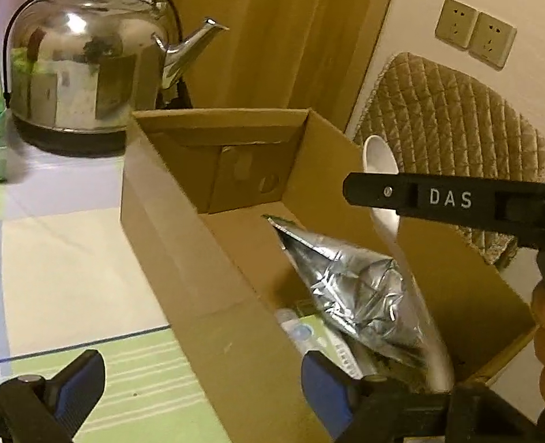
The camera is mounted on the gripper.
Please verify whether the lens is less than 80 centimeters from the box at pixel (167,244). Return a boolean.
true
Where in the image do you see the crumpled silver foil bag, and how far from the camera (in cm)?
(357,291), 31.2 centimeters
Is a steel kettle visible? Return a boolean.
true
